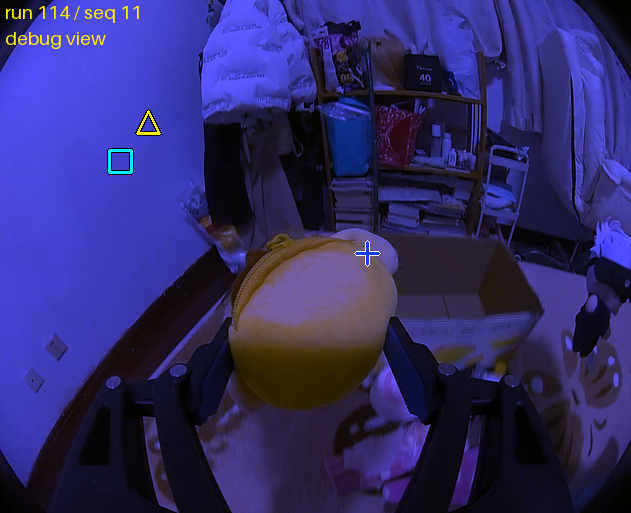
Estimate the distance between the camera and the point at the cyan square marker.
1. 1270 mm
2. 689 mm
2
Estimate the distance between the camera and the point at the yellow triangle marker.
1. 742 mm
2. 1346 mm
1
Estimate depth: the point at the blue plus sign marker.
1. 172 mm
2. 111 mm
2
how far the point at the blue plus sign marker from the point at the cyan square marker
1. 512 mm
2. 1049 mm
2
